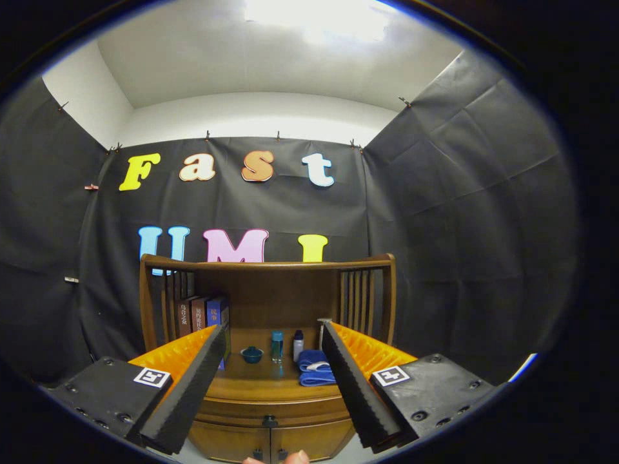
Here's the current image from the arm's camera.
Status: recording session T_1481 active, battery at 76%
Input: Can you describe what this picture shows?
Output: A fisheye view past two dark gripper jaws with orange parts shows a wooden cabinet holding books, bottles, a small bowl and a blue cloth, with colourful letters on black sheeting behind it.
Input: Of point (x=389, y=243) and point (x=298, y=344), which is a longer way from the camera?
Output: point (x=389, y=243)
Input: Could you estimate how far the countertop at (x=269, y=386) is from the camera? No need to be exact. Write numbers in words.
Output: forty-one centimetres
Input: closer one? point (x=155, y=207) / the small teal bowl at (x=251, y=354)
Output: the small teal bowl at (x=251, y=354)
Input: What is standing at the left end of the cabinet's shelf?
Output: A row of books
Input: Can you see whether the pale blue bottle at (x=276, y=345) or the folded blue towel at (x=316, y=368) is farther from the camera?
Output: the pale blue bottle
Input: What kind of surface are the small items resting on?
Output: A brown wooden cabinet
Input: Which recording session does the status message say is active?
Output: The active recording session is T_1481.
